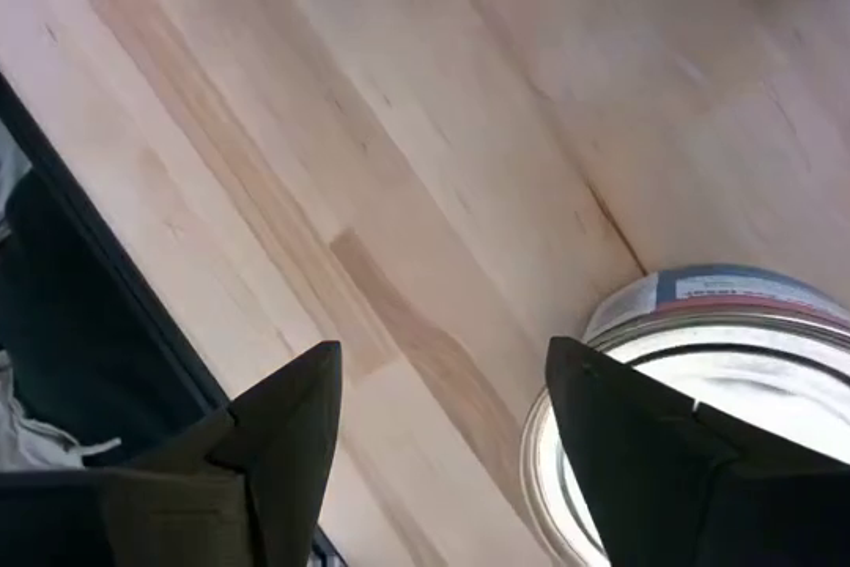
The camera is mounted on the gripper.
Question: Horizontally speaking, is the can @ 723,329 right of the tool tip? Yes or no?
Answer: yes

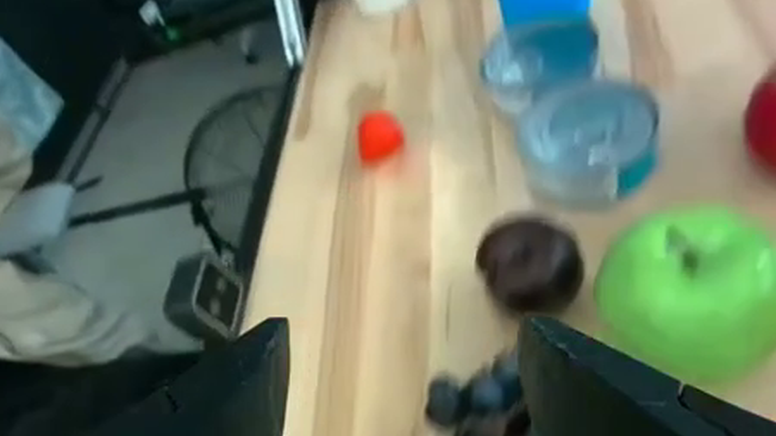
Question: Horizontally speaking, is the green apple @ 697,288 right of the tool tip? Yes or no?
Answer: yes

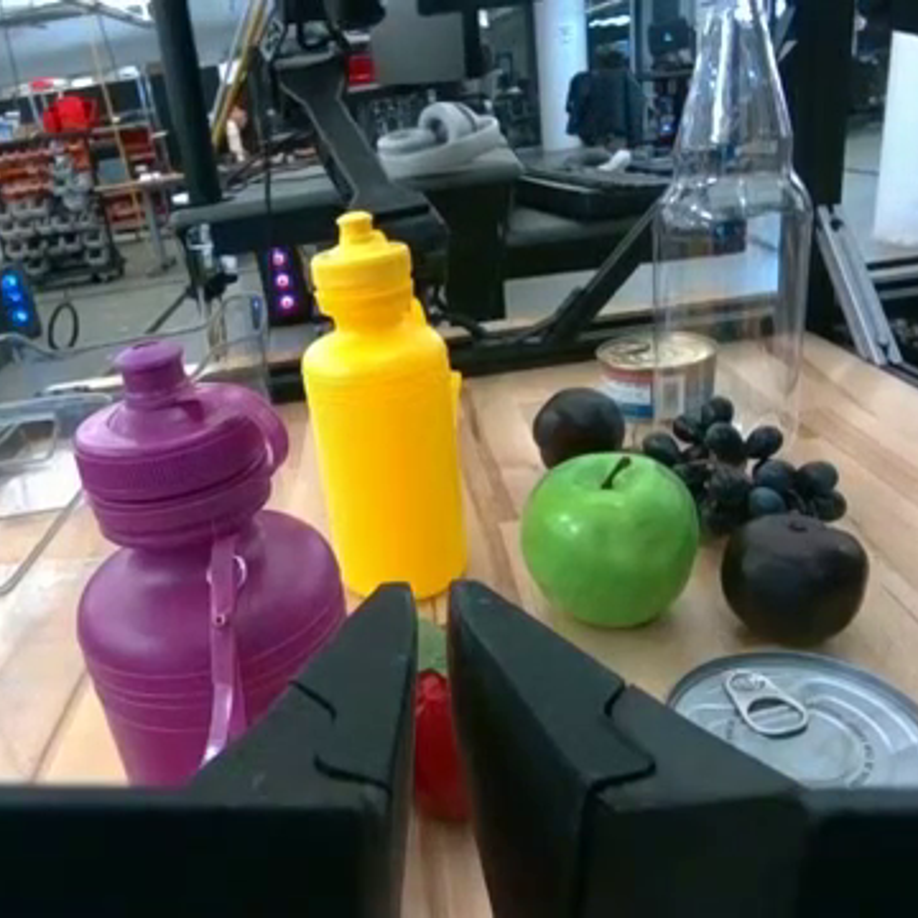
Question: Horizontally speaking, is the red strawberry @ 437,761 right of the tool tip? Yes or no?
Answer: yes

